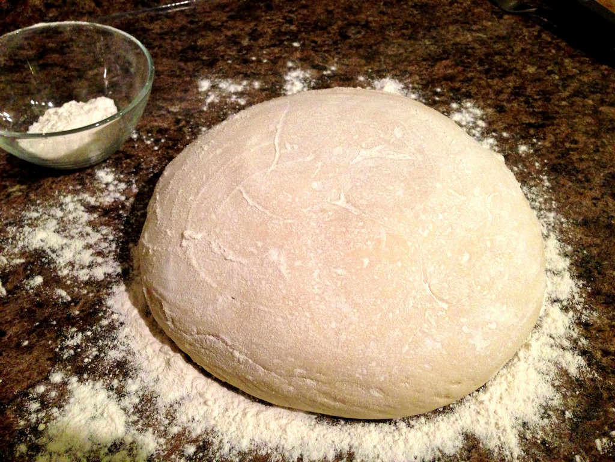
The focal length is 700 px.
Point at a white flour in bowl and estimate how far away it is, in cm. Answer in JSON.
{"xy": [68, 122], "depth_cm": 55.0}
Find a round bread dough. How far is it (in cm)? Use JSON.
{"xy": [343, 254], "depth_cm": 42.4}
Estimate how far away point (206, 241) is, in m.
0.443
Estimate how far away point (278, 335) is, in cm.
42.1
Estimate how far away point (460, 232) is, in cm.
43.6
